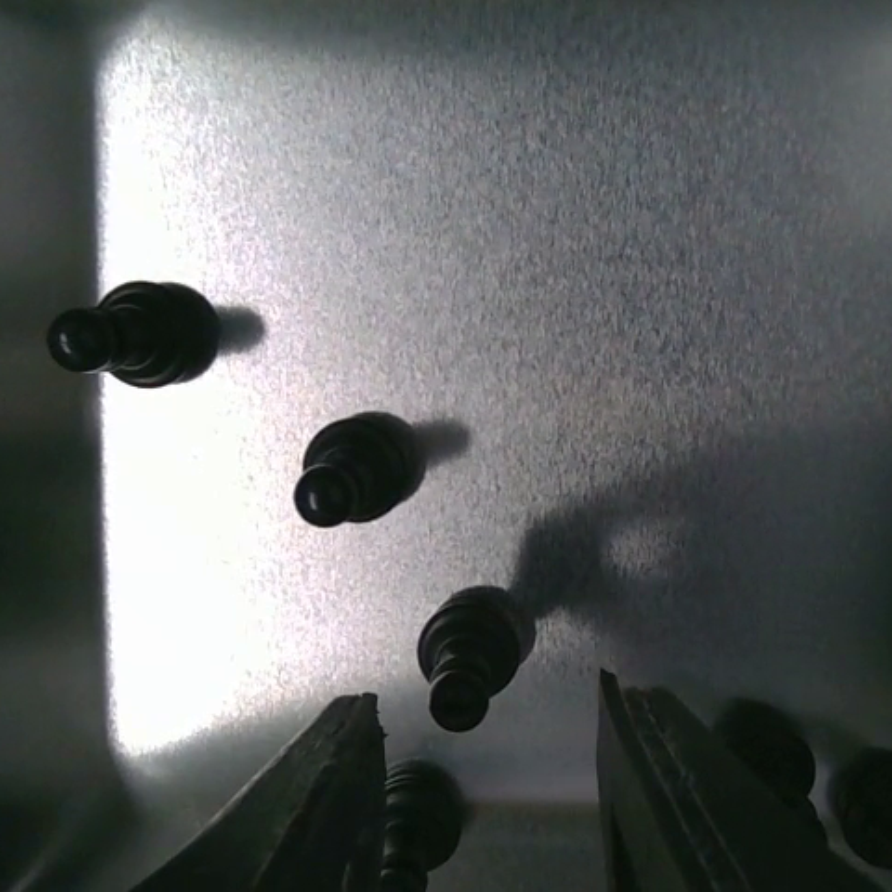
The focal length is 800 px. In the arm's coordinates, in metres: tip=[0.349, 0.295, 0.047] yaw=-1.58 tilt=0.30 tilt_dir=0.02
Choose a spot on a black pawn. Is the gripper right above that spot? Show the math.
Black pawn: at (467, 655)
Where the gripper would land: (512, 658)
Error right in the picture ≈ -0.006 m
Error up in the picture ≈ 0.002 m
Picture right, in the arm's axes = (cos(yaw), sin(yaw)) = (cos(-1.58), sin(-1.58)) = (-0.009, -1.000)
Picture up, in the arm's axes = (-sin(yaw), cos(yaw)) = (1.000, -0.009)
Move = error right × picture right + error up × picture up = -0.006 × (-0.009, -1.000) + 0.002 × (1.000, -0.009) = (0.002, 0.006) m
New position = tip + move = (0.349, 0.295) + (0.002, 0.006) = (0.351, 0.301) m
Length of the move = √(0.002² + 0.006²) = 0.006 m
Lined up (within 0.02 m)? 0.006 < 0.02, so yes
